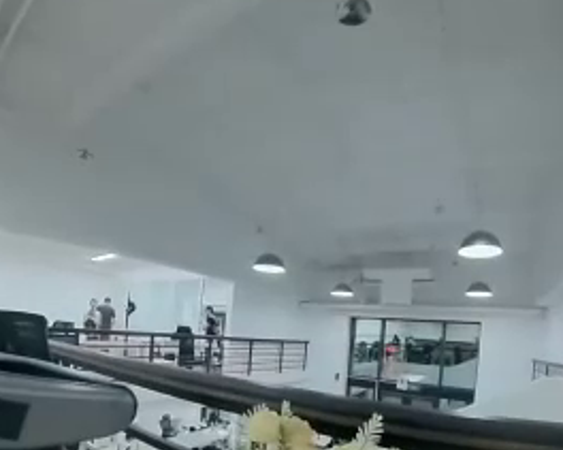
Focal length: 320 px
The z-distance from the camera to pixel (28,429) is 10.7 centimetres.
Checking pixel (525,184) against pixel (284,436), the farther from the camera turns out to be pixel (525,184).
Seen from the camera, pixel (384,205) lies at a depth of 432.7 centimetres.
